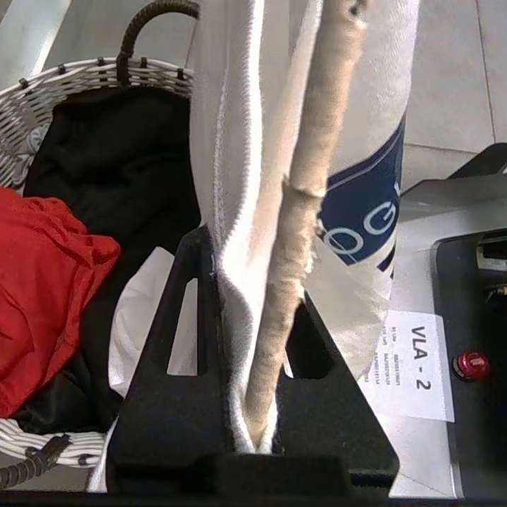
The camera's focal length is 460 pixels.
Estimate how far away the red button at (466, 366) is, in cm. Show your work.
True span ≈ 3.4 cm
Opposite edges: (453, 368), (489, 364)
Span in pixels = √((489 − 453)² + (368 − 364)²) = 36 px
Depth = focal length × true span / span in pixels = 460 × 3.4 / 36 = 43.4 cm
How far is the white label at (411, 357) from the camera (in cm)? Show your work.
True span ≈ 10.4 cm
Opposite edges: (404, 416), (417, 312)
Span in pixels = √((417 − 404)² + (416 − 312)²) = 105 px
Depth = focal length × true span / span in pixels = 460 × 10.4 / 105 = 45.6 cm
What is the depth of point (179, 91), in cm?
47.1
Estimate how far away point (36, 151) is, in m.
0.510
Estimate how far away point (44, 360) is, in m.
0.360
